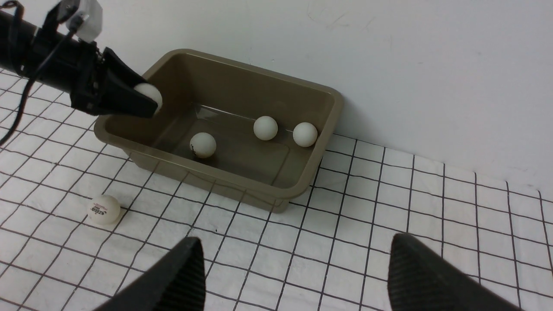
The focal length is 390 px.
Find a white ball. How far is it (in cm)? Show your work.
Position in the image: (150, 95)
Opposite edges: (141, 83), (161, 107)
Span in pixels = √((161 - 141)² + (107 - 83)²) = 31 px
Physical span ≈ 3.8 cm
Depth = focal length × physical span / span in pixels = 390 × 3.8 / 31 = 47.8 cm
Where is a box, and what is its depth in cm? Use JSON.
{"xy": [224, 173], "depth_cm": 49.2}
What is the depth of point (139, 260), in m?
0.508
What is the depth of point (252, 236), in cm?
53.6
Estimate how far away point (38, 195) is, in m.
0.566
